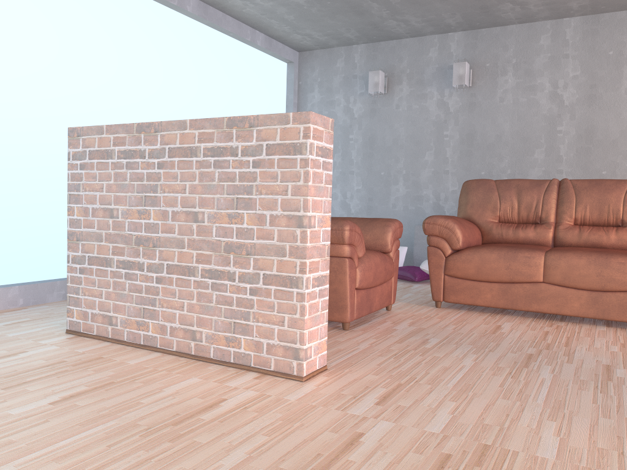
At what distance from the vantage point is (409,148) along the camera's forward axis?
5.68 metres

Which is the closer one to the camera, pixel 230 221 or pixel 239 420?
pixel 239 420

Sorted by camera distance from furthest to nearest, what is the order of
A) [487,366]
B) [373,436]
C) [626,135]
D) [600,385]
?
[626,135], [487,366], [600,385], [373,436]

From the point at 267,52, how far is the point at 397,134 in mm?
1649

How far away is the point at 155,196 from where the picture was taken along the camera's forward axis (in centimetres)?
249

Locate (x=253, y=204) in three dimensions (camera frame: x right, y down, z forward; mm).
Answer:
(-245, -124, 2225)

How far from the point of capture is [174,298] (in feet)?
8.04

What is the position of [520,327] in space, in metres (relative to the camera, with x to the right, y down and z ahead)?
(1.25, 0.56, 3.28)

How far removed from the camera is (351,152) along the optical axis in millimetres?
5998

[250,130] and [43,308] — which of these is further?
[43,308]

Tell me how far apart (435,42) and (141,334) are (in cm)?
434

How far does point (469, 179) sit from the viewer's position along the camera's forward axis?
5394mm

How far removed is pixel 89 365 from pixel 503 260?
2573 millimetres

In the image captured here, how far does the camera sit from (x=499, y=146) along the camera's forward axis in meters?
5.25

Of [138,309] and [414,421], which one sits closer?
[414,421]

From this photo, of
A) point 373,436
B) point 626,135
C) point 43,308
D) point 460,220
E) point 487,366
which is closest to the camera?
point 373,436

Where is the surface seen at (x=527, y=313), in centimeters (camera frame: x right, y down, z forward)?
(148, 54, 375)

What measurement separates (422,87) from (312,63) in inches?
53.2

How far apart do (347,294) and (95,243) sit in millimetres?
1334

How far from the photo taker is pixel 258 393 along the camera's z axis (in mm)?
1989

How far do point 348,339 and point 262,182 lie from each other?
107 centimetres

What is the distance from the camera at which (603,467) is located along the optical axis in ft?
4.88

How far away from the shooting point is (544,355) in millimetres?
2646
